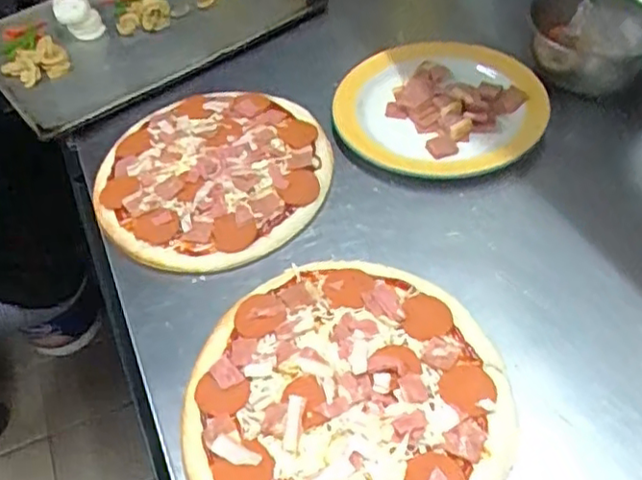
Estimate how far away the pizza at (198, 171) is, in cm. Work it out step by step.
Edge pixels: (93, 182), (331, 182)
Physical span ≈ 26.4 cm
Span in the image = 331 - 93 = 238 px
Focal length ≈ 650 px
Depth = focal length × physical span / span in the image = 650 × 26.4 / 238 = 72.1 cm
